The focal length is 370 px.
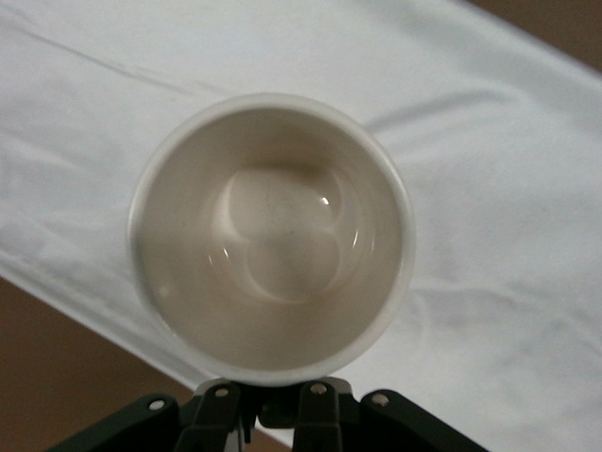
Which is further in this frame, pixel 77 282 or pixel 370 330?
pixel 77 282

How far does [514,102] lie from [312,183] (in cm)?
19.5

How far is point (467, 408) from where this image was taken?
284mm

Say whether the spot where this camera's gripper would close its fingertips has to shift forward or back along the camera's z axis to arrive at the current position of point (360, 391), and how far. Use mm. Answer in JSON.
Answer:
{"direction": "forward", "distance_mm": 134}

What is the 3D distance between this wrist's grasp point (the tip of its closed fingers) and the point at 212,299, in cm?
4.1

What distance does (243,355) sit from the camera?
0.442 feet

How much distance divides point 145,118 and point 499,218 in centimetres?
29.7

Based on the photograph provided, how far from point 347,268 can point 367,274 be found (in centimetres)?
1.1

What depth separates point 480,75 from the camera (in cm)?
28.3

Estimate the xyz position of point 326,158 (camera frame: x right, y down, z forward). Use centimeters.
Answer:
(1.2, -3.4, 18.1)

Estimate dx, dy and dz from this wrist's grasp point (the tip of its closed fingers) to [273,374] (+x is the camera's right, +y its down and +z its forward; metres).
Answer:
(0.000, -0.009, -0.037)

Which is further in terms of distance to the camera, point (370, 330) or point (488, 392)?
point (488, 392)

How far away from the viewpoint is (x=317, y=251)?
0.187 metres

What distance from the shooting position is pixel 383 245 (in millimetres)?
192

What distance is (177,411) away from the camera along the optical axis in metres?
0.110

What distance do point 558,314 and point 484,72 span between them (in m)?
0.199

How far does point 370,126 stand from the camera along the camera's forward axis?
0.289 metres

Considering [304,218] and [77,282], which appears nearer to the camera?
[304,218]

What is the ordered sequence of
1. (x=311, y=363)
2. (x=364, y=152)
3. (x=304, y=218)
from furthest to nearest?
(x=364, y=152)
(x=304, y=218)
(x=311, y=363)

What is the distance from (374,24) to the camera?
285 mm

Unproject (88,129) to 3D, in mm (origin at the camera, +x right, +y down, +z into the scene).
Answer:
(-181, -82, 304)

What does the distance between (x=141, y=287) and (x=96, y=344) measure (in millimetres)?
244

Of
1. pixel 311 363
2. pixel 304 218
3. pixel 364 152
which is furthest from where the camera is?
pixel 364 152

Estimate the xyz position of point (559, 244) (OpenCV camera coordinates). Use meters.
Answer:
(0.200, 0.013, 0.282)

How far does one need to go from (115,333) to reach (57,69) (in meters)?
0.232

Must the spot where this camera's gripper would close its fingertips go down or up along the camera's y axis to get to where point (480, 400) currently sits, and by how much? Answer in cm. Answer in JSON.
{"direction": "down", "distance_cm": 7.6}

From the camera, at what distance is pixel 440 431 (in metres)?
0.095
